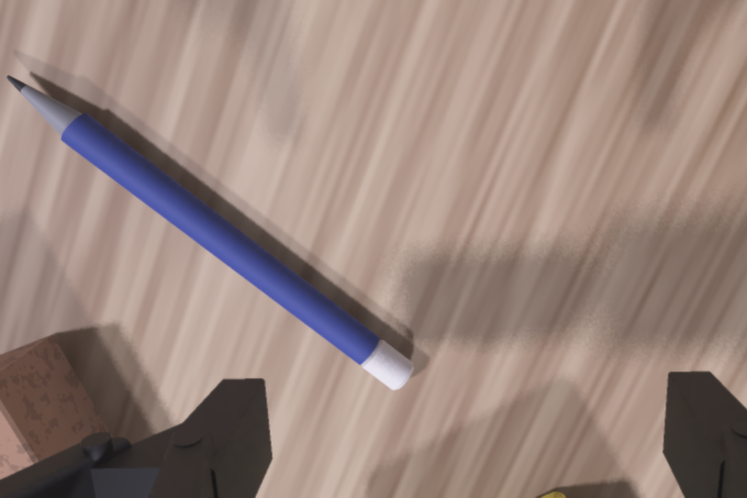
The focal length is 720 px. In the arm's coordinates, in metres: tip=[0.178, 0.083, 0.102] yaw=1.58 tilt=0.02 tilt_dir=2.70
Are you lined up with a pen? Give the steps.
Pen: pixel (220, 238)
Spot straight below the gripper: (464, 326)
Offset right in the picture ≈ -0.061 m
Offset up in the picture ≈ 0.029 m
Picture right, in the arm's axes = (cos(yaw), sin(yaw)) = (cos(1.58), sin(1.58)) = (-0.009, 1.000)
Picture up, in the arm's axes = (-sin(yaw), cos(yaw)) = (-1.000, -0.009)
Move = offset right · picture right + offset up · picture up = -0.061 · (-0.009, 1.000) + 0.029 · (-1.000, -0.009) = (-0.028, -0.061) m
Target = tip + move = (0.178, 0.083) + (-0.028, -0.061) = (0.150, 0.022) m
Distance to move = √((-0.028)² + (-0.061)²) = 0.067 m
Lined up (within 0.02 m)? 0.067 ≥ 0.02, so no
